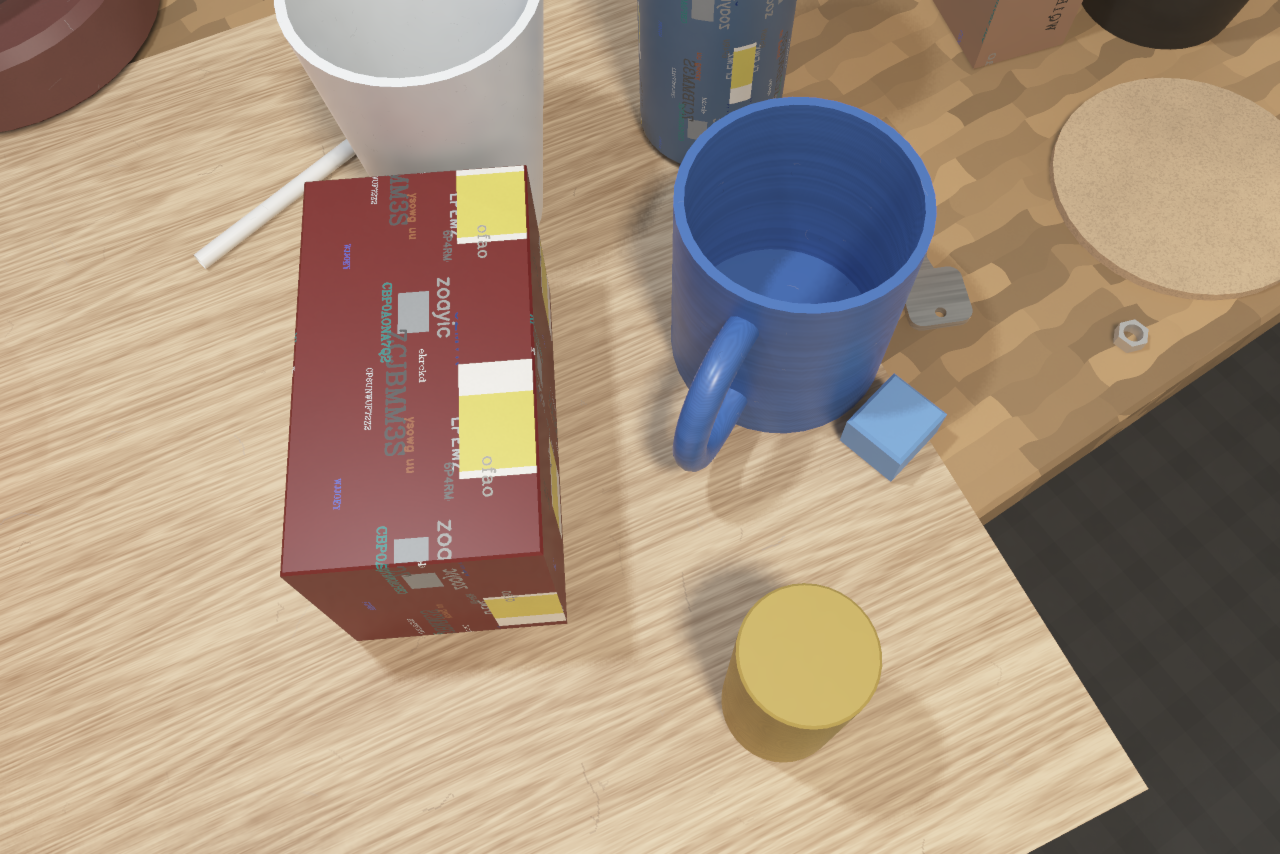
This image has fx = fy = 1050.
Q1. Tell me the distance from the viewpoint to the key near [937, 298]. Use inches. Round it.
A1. 15 inches.

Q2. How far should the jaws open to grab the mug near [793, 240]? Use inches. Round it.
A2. 3 inches.

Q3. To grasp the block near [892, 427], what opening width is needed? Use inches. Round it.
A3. 1 inch.

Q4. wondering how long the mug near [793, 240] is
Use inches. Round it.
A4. 4 inches.

